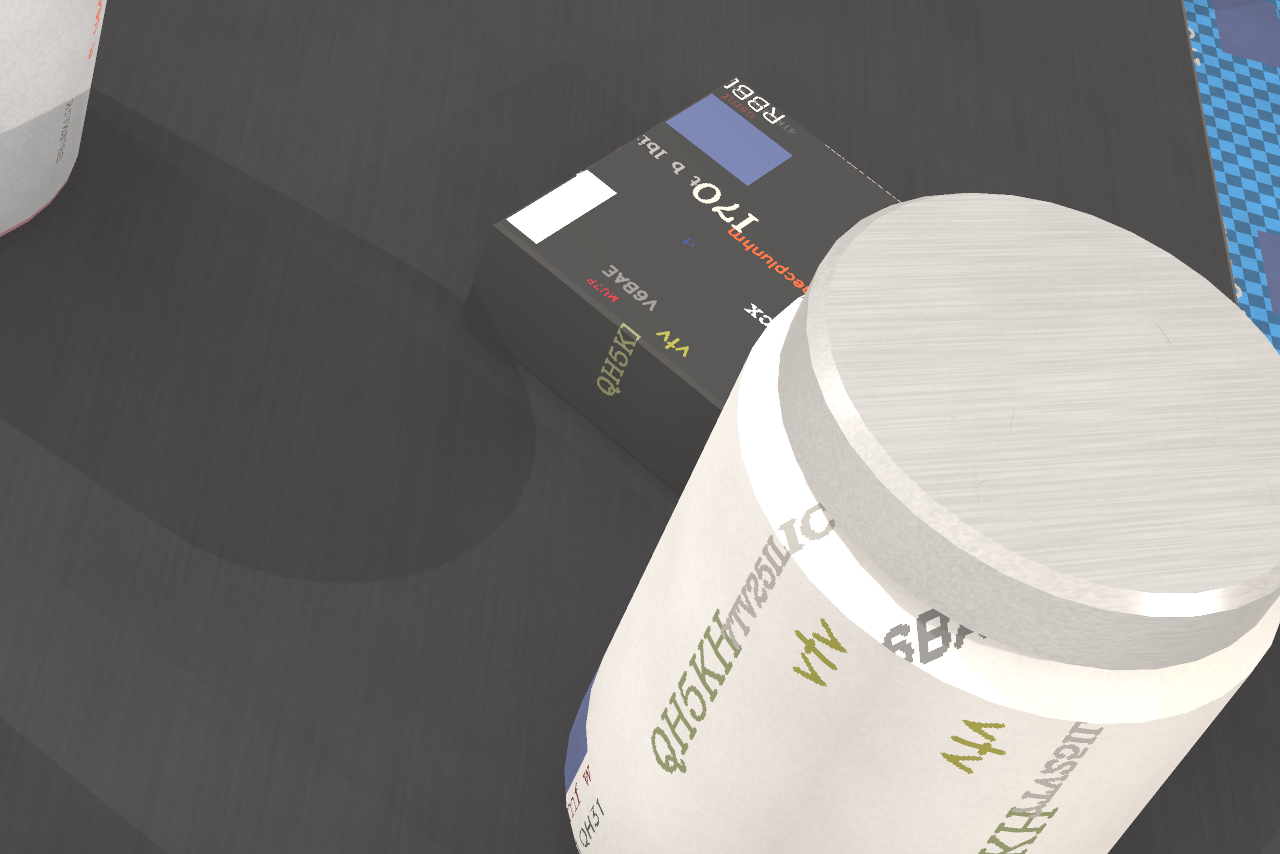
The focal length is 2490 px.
Input: The point at (x=500, y=675) — depth, in centimeters? A rough figure will do. Return JSON.
Output: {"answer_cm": 40}
Input: Give me the depth of the jar near (x=949, y=555). (Unit: centimeters) A rough figure will do. Return JSON.
Output: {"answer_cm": 30}
Input: What's the front-to-back distance from the point at (x=1015, y=601) to the point at (x=484, y=321), relative to the camera, in centimeters? A rough figure will do. Return JSON.
Output: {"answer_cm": 15}
Input: Who's closer to the camera, the point at (x=829, y=601) or the point at (x=582, y=796)? Return JSON.
Output: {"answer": "point at (x=829, y=601)"}
Input: Work out how far the point at (x=901, y=808) is from the camera's viewpoint. (Unit: centimeters) A rough figure will do. Return JSON.
Output: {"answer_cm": 33}
Input: What's the distance to the point at (x=1276, y=649) from the camera position, in centimeters? A rough figure will do. Return JSON.
Output: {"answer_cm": 46}
